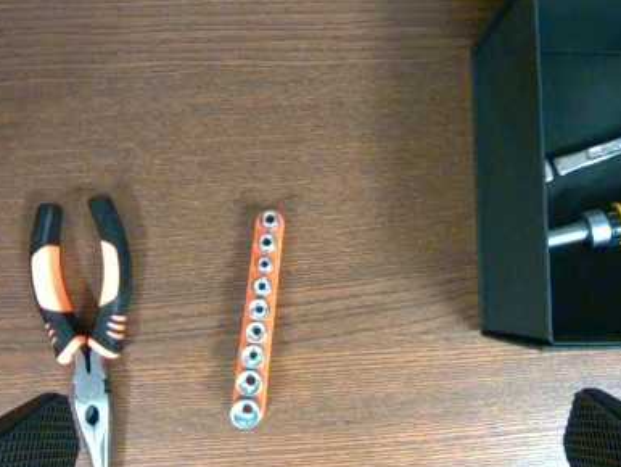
For alignment with the pliers located at (78, 345), what lateral step should the arm take?
13.5 cm left.
Current distance from fingertips to the orange socket rail located at (267, 242)?
20.9 cm.
How far ahead, along the approach direction, is the pliers located at (78, 345) from the gripper fingers?
15.8 cm.
